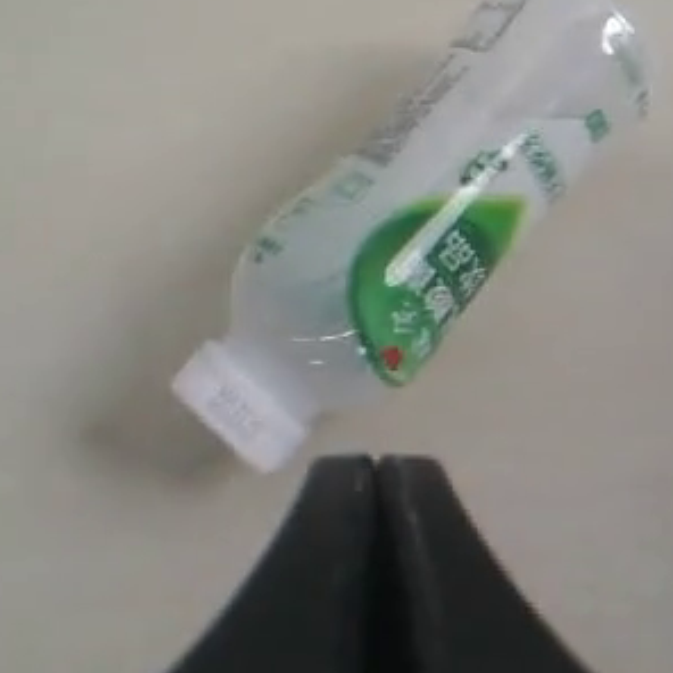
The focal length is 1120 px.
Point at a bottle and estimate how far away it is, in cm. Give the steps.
Location: (562, 87)
Edge pixels: (212, 432), (619, 10)
Span in the image = √((619 − 212)² + (432 − 10)²) = 586 px
True span ≈ 17.1 cm
Depth = focal length × true span / span in the image = 1120 × 17.1 / 586 = 32.7 cm
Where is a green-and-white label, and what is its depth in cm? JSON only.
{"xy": [437, 264], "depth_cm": 31.8}
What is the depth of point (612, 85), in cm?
33.7
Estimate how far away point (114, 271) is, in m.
0.387
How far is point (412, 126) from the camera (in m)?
0.327
